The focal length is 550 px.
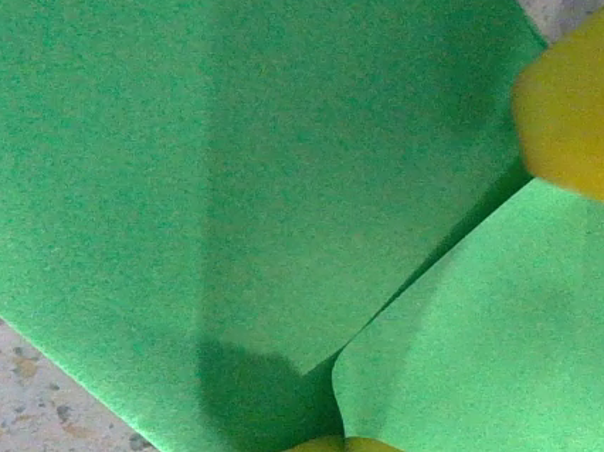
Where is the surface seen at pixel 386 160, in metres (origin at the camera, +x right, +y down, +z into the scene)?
(0.014, -0.011, 0.092)

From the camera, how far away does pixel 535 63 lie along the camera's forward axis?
7.3 cm

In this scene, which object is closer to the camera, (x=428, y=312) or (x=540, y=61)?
(x=540, y=61)

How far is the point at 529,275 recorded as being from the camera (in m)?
0.098

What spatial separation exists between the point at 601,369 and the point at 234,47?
89mm

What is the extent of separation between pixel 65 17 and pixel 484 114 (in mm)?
67

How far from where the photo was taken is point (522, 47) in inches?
3.82

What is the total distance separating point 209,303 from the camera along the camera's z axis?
3.40 inches

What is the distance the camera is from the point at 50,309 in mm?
82

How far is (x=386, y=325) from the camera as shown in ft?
0.302

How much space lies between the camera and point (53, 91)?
0.081 meters

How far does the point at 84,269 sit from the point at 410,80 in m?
0.059

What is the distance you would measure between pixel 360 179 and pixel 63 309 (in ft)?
0.163

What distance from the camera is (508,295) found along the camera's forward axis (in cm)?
9.7

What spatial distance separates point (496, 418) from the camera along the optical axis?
9.7 cm

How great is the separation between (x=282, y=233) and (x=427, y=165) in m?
0.027

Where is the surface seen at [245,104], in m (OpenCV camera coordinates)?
(-0.008, -0.019, 0.087)

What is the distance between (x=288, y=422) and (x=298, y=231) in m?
0.032

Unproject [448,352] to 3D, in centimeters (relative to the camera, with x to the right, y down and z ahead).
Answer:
(2.6, 2.2, 9.4)

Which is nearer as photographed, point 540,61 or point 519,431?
point 540,61
